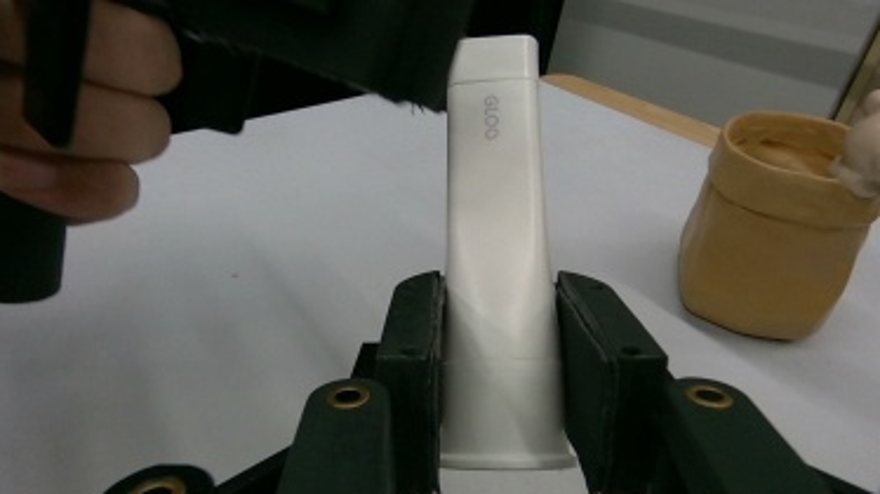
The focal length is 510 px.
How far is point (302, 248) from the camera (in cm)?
28.2
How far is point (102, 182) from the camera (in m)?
0.14
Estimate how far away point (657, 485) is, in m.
0.06
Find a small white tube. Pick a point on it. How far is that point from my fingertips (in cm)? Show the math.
Where the fingertips would meet: pixel (496, 311), depth ≈ 11.2 cm
Small white tube: pixel (502, 396), depth ≈ 7.9 cm
Ahead = object depth − fingertip depth = 7.9 − 11.2 = -3.3 cm
Right of the fingertips ≈ -0.2 cm
Down from the fingertips ≈ 1.1 cm
Distance = √(ahead² + right² + down²) = √((-3.3)² + (-0.2)² + 1.1²) = 3.5 cm
